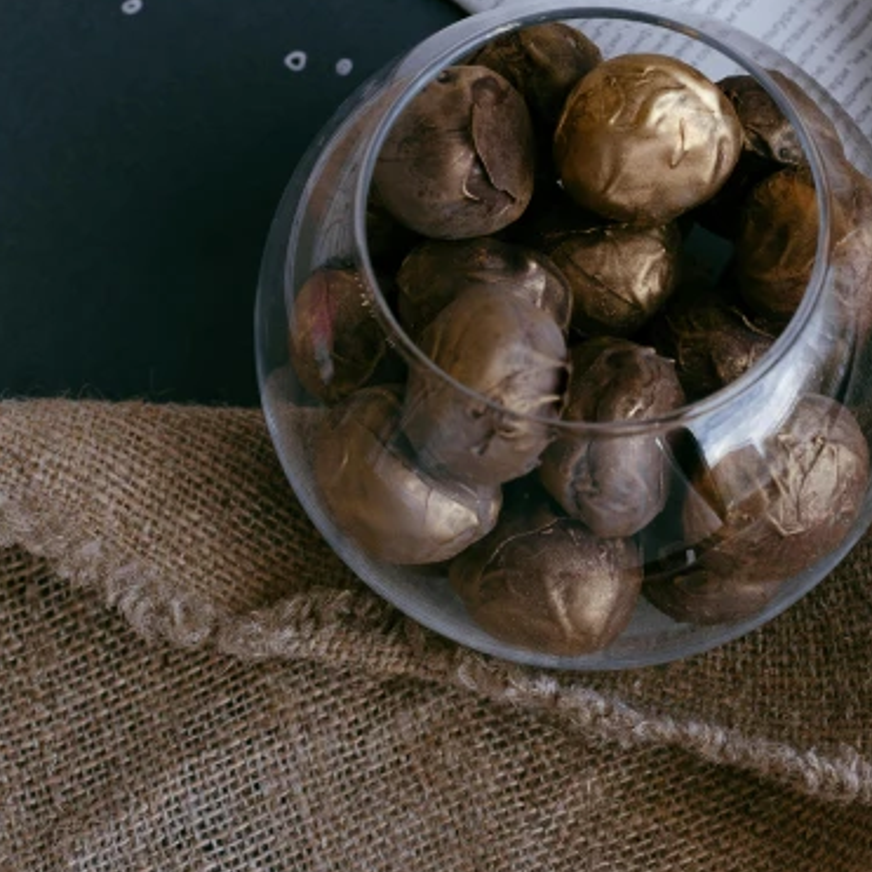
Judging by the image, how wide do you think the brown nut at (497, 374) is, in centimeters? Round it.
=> Roughly 3 cm.
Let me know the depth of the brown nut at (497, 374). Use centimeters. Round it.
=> Roughly 51 cm.
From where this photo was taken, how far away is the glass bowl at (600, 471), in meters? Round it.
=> Roughly 0.51 m.
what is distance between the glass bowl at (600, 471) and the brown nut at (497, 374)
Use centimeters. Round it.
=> Roughly 3 cm.
